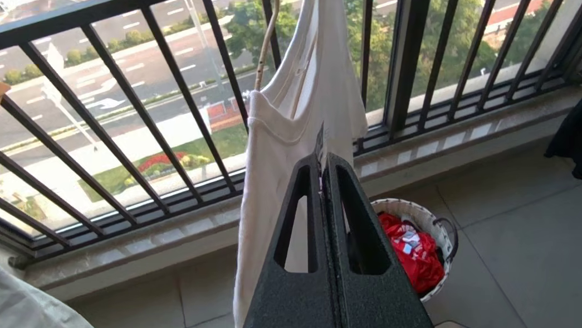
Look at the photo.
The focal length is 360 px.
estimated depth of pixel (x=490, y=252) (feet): 5
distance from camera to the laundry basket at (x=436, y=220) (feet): 4
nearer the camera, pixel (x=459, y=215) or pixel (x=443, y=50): pixel (x=443, y=50)
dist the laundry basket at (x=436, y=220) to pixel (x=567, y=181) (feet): 3
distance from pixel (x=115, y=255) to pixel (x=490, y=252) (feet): 5
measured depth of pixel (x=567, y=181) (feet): 5
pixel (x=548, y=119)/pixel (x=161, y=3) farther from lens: pixel (x=548, y=119)
